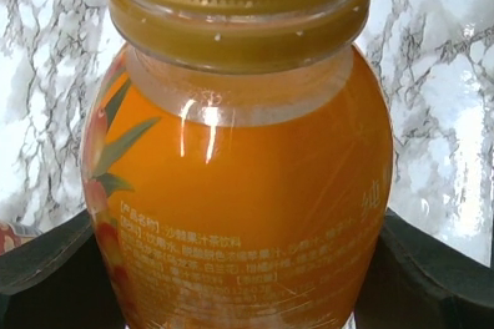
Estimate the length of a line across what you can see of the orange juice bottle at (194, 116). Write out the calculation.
Actual size ≈ 5.3 cm
Edge pixels: (89, 116), (388, 116)
Size in the image = 388 - 89 = 299 px
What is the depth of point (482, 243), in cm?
29.9
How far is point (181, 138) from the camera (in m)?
0.071
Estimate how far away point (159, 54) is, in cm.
6.4
